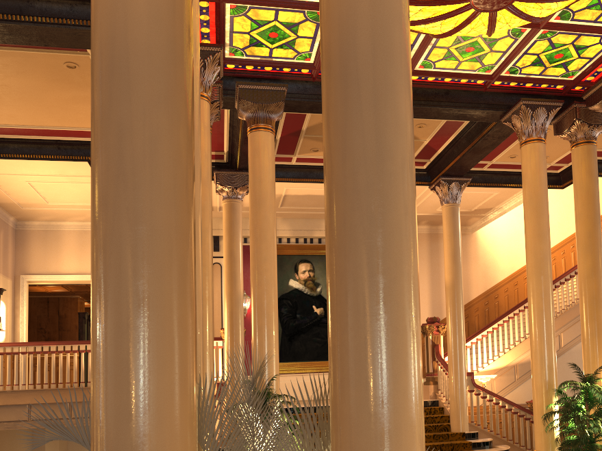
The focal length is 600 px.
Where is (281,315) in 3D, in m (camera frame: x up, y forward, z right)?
(-2.38, 15.70, -0.48)

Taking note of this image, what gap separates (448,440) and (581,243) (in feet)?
14.5

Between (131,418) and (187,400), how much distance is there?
0.19 metres

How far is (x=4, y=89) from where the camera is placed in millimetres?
8966

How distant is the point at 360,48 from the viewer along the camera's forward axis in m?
2.30

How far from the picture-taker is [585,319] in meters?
8.27

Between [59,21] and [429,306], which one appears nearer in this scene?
[59,21]

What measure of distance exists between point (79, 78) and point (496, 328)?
9.24 meters

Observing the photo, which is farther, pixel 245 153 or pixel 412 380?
pixel 245 153

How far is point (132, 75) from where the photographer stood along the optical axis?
7.04 ft

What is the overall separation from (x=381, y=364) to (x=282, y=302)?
45.6 ft

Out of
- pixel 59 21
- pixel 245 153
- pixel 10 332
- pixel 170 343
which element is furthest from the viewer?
pixel 10 332

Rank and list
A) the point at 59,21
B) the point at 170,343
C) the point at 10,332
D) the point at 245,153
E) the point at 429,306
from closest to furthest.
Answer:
1. the point at 170,343
2. the point at 59,21
3. the point at 245,153
4. the point at 10,332
5. the point at 429,306

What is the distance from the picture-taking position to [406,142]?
226cm

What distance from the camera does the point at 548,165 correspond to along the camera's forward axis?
12.1 metres

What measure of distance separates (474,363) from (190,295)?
37.6ft

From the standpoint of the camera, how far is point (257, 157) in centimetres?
812

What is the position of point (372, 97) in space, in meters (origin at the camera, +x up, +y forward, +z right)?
(0.45, 2.25, 0.25)

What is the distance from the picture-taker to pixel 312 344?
15605mm

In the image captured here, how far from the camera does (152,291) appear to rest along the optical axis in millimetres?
1972

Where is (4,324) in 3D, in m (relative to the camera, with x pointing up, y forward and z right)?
(-2.35, 14.39, -6.96)

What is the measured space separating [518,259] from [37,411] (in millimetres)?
13139

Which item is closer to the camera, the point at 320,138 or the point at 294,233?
the point at 320,138
